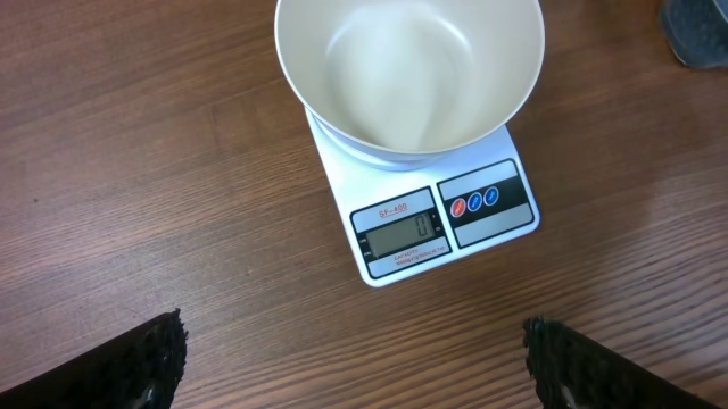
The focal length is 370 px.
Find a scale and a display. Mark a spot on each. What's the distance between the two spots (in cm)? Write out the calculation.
Scale: at (430, 214), depth ≈ 29.1 cm
Display: at (407, 232), depth ≈ 28.9 cm
Difference across the image ≈ 2.3 cm
Depth difference = 29.1 - 28.9 = 0.2 cm
Distance = √(difference across the image² + depth difference²) = √(2.3² + 0.2²) = 2.3 cm
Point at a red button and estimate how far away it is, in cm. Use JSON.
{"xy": [458, 206], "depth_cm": 29.3}
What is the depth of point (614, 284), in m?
0.306
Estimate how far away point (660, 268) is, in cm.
30.9
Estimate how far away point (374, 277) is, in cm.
28.5
